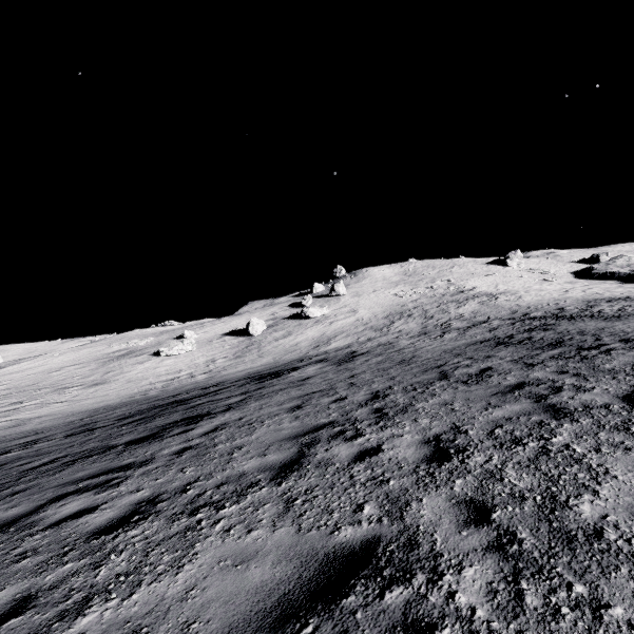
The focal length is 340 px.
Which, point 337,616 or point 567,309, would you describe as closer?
point 337,616

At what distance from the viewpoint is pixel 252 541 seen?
3273mm

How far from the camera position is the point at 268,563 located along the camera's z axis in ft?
9.53

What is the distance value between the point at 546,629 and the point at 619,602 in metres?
0.49

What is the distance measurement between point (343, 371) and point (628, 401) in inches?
403

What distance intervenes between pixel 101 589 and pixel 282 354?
27.2m

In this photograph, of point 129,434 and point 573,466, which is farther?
point 129,434

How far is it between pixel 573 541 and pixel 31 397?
3732 centimetres

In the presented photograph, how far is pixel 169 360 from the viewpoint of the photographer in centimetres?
3581

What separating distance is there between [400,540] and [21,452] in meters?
12.7

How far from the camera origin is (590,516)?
2.73 m

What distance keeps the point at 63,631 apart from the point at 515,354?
11364 millimetres

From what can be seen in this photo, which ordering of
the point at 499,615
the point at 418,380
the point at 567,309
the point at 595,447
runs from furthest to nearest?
the point at 567,309 → the point at 418,380 → the point at 595,447 → the point at 499,615

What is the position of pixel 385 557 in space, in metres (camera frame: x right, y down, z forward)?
(0.55, 1.92, 2.70)

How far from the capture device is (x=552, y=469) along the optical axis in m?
3.53

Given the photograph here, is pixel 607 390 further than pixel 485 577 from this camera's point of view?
Yes

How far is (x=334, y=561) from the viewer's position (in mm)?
2770

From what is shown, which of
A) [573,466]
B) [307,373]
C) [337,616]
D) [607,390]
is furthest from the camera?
[307,373]

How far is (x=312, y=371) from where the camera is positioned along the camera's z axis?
16.8 meters

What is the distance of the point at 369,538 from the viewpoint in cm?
298

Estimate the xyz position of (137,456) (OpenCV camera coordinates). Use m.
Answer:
(-3.83, 2.98, 7.27)

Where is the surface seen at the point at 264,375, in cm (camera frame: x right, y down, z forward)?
(-313, 346, 2013)

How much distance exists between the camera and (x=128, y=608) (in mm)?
2699
